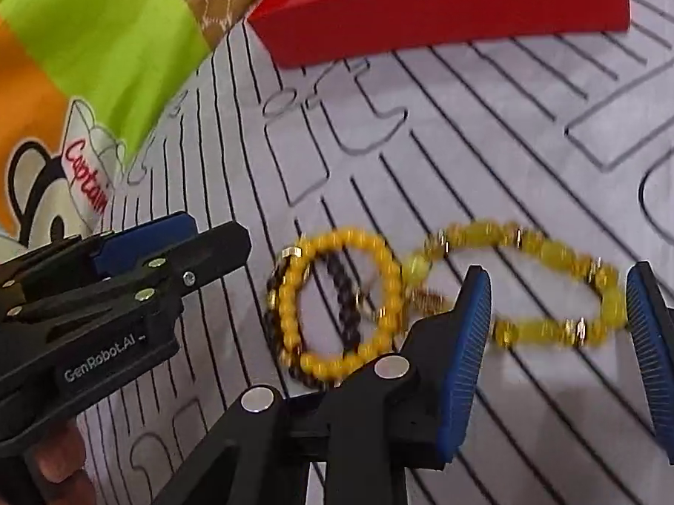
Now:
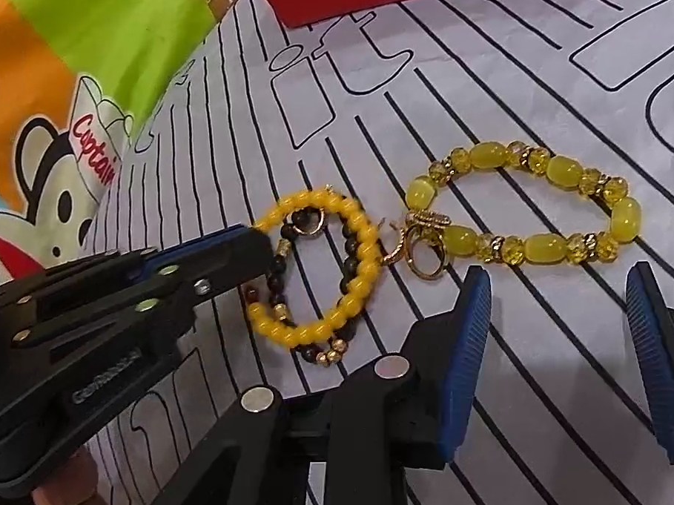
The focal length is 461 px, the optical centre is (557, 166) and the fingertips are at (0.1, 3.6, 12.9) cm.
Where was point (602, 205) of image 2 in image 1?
[593, 290]
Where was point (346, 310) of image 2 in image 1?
[343, 366]
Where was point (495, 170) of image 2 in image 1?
[490, 248]
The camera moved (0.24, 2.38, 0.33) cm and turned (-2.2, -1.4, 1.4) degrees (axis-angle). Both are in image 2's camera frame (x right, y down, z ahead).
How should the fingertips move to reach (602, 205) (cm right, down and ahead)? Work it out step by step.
Same point in image 1: (593, 290)
Lens distortion: small
With the camera's turn undone = (593, 290) rotated by (2.2, 1.4, -1.4) degrees = (607, 270)
Parallax in y = 270 - 205 = 65 px
Pixels from centre = 270 - 166 = 104 px
Depth = (focal length · move down - pixels from centre · move ahead) / parallax = (461 · 2.38 - 104 · 0.33) / 65 = (1097.18 - 34.32) / 65 = 1062.86 / 65 = 16.4 cm
Right of the camera = (x - centre x) · depth / focal length = (602 - 557) · 16.4 / 461 = 1.6 cm
Down from the camera = (y - centre y) · depth / focal length = (205 - 166) · 16.4 / 461 = 1.4 cm
Offset = (right, down, depth) - fingertips = (1.6, 1.4, 16.4) - (0.1, 3.6, 12.9) = (1.5, -2.2, 3.5) cm
Would closing now pinch that exact spot? no
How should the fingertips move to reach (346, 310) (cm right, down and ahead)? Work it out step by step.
Same point in image 1: (343, 366)
Lens distortion: too large to triangulate
Depth by eye ≈ 14.5 cm
Right of the camera ≈ -7.4 cm
Down from the camera ≈ 5.1 cm
Offset = (right, down, depth) - fingertips = (-7.4, 5.1, 14.5) - (0.1, 3.6, 12.9) = (-7.5, 1.5, 1.6) cm
Would closing now pinch that exact spot? no
